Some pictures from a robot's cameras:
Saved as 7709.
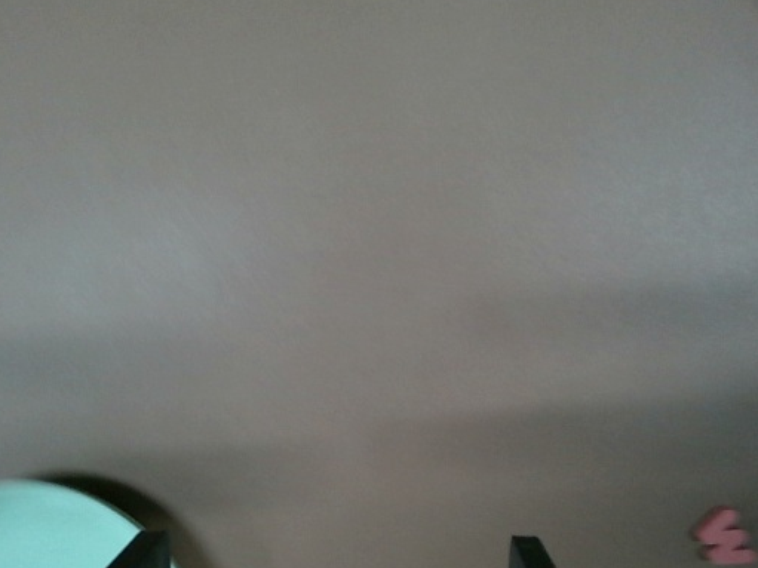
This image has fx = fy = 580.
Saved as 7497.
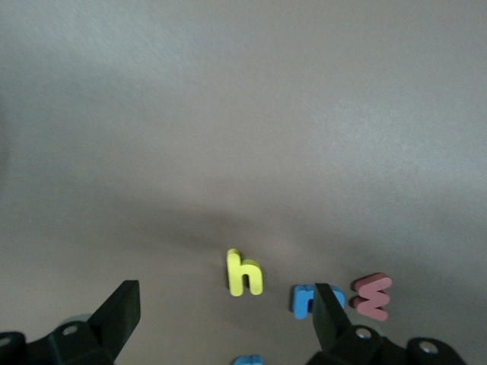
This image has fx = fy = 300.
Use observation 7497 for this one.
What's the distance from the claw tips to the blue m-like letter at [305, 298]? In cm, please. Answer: 7.7
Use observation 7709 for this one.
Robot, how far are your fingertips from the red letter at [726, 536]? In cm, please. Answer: 28.6
